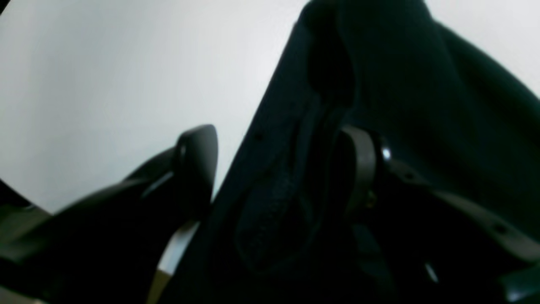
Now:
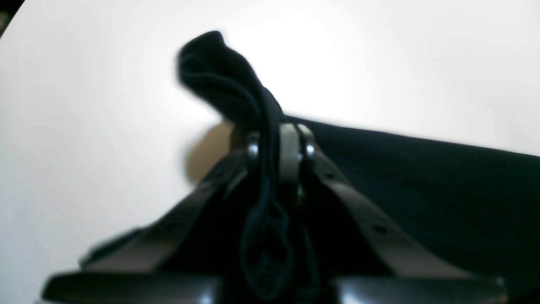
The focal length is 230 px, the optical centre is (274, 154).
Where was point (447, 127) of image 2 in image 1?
out of view
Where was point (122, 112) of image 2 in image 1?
out of view
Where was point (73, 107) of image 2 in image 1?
out of view
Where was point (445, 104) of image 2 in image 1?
out of view
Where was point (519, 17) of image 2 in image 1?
out of view
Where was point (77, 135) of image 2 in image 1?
out of view
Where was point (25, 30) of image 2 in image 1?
out of view
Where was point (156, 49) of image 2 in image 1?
out of view
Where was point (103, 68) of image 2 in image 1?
out of view
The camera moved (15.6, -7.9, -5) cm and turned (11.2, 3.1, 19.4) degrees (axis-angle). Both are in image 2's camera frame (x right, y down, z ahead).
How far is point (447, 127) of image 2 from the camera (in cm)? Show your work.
Match in image 1: out of view, so can't triangulate
Depth by eye ≈ 23.2 cm
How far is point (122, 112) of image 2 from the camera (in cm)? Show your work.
Match in image 1: out of view, so can't triangulate
Depth by eye ≈ 21.8 cm
